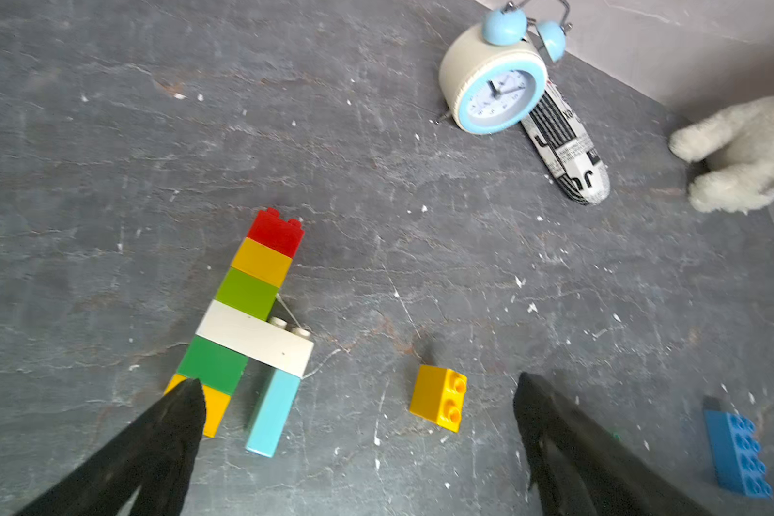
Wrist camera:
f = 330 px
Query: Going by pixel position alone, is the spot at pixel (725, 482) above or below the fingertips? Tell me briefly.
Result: The spot at pixel (725, 482) appears below the fingertips in the photo.
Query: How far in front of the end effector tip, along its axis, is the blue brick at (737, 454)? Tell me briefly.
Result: Roughly 11.5 centimeters.
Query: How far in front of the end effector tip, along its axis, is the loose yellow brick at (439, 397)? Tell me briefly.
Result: Roughly 7.5 centimeters.
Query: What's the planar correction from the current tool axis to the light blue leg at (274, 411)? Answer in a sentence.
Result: The gripper should go 4.7 centimeters left and 8.2 centimeters down.
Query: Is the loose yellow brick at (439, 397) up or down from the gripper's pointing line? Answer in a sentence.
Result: It's down in the gripper's frame.
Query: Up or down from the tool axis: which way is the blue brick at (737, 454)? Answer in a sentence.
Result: In the gripper's own frame, the vertical direction toward the blue brick at (737, 454) is down.
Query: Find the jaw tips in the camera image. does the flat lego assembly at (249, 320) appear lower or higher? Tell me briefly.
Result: The flat lego assembly at (249, 320) is higher in the camera image.
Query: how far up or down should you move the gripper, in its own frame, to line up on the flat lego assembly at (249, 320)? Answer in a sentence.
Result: Move 4.7 centimeters down.
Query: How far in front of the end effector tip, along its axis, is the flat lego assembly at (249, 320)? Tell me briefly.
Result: Roughly 8.1 centimeters.
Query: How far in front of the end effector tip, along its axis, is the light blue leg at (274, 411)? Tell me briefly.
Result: Roughly 5.2 centimeters.
